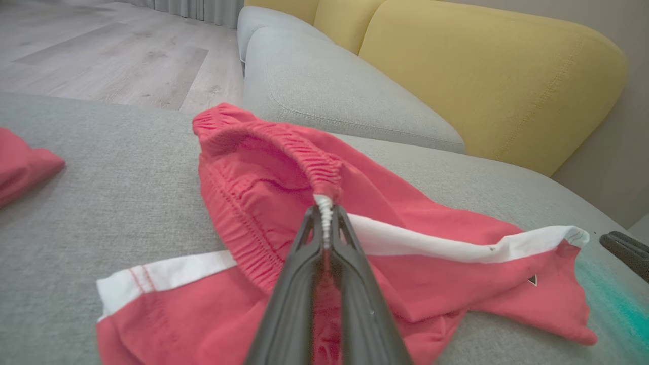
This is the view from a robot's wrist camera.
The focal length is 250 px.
* **the spot at pixel [377, 263] depth value:** 13.4cm
* **depth reading for the spot at pixel [240, 148]:** 13.2cm
* **the spot at pixel [536, 31] camera distance:** 59.0cm
* **the spot at pixel [122, 137] camera range:** 20.3cm
* **distance from camera to the spot at pixel [300, 99]:** 51.1cm
* **estimated depth of the spot at pixel [121, 149]:** 18.9cm
* **distance camera to the spot at pixel [442, 263]:** 15.0cm
